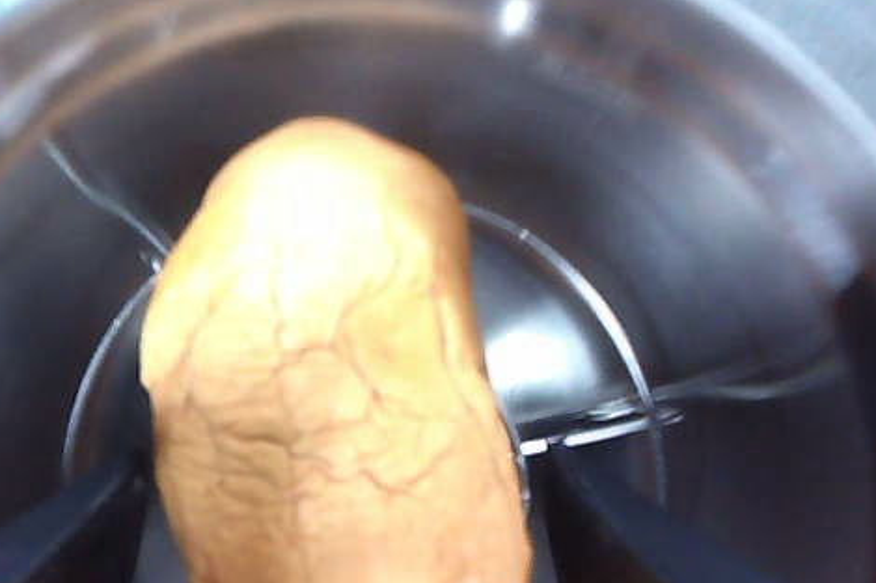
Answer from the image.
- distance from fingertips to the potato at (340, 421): 2 centimetres
